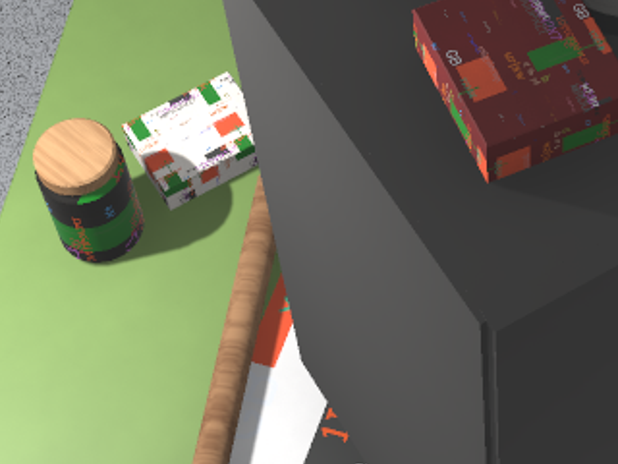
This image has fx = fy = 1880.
Question: What distance is there between the jar at pixel <87, 190> and the box at pixel <524, 70>?
Answer: 0.53 m

Question: What distance is there between point <352, 416> and point <385, 223>?
Answer: 0.38 m

Question: What distance is there between point <163, 377> and point <470, 219>?
Answer: 0.54 m

Question: What distance is there between point <230, 383> and point <114, 196>?
Answer: 0.16 m

